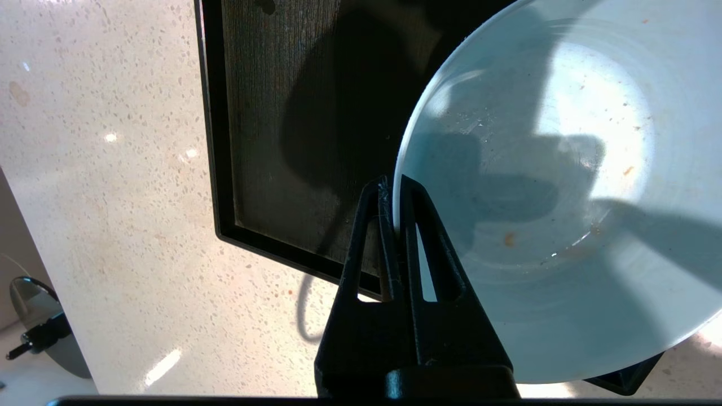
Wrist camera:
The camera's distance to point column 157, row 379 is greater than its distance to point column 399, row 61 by 9.7 inches.
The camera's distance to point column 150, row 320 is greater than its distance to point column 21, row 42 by 3.5 inches.
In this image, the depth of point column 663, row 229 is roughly 5.2 inches.
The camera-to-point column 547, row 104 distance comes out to 5.3 inches.
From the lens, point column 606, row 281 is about 5.6 inches away.
